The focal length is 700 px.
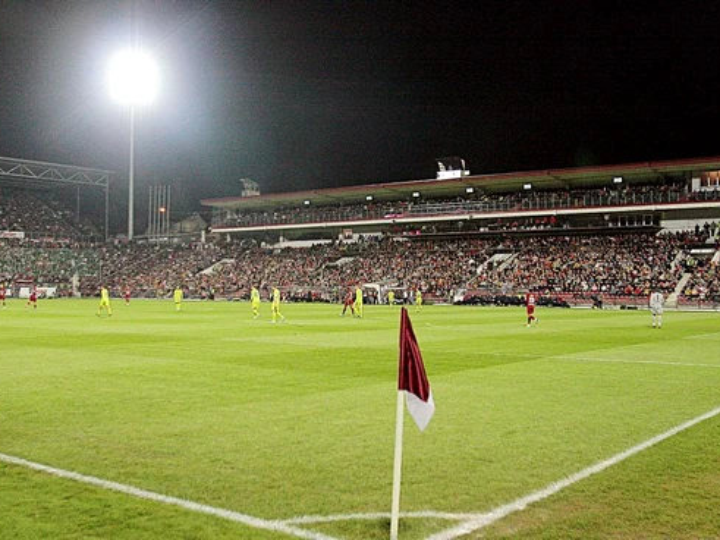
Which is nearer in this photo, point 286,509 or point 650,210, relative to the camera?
point 286,509

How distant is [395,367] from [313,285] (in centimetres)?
5607

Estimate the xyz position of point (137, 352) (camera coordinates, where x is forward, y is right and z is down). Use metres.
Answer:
(17.88, -5.69, 2.12)

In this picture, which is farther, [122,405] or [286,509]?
[122,405]

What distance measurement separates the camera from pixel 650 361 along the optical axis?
1694 cm

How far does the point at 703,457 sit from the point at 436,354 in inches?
428

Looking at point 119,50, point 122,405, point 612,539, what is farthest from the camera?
point 119,50

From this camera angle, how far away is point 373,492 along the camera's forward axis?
6.12 meters

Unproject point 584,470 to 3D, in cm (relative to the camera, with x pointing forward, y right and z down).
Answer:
(690, 219, 196)

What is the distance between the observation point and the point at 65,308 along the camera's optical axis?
149 ft

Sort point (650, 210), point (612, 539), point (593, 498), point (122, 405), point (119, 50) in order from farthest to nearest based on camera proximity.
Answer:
1. point (650, 210)
2. point (119, 50)
3. point (122, 405)
4. point (593, 498)
5. point (612, 539)

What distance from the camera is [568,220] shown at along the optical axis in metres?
70.2

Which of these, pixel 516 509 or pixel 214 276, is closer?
pixel 516 509

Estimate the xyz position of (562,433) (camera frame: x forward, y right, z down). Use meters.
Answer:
(8.66, 2.48, 2.01)

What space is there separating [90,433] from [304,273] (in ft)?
219

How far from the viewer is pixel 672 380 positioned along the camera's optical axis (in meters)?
13.6

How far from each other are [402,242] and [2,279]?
144ft

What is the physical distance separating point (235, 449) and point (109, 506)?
6.97 feet

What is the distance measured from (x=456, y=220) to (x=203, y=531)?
232ft

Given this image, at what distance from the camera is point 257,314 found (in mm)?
37148

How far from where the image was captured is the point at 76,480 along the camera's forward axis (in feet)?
20.7

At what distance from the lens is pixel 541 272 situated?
62.5 metres

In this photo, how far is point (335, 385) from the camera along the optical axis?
12542 millimetres
